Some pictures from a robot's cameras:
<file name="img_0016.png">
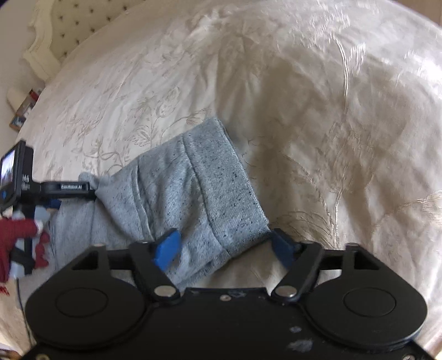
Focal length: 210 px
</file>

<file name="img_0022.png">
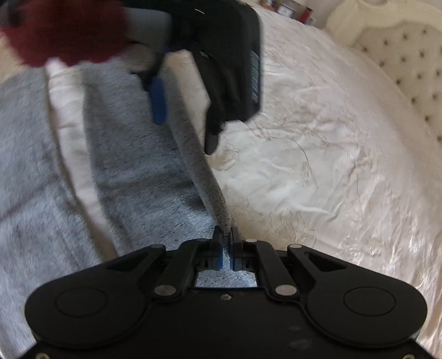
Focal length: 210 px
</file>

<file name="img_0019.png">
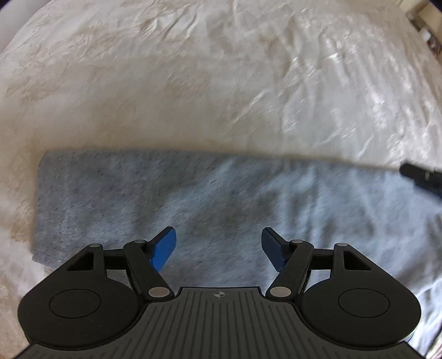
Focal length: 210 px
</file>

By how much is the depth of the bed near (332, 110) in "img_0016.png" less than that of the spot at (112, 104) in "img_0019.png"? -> 0.040 m.
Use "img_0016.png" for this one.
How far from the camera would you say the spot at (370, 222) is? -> 0.121 m.
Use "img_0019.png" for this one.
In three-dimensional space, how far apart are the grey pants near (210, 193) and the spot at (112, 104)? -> 0.147 m.
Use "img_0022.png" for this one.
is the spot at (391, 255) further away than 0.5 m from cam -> No.
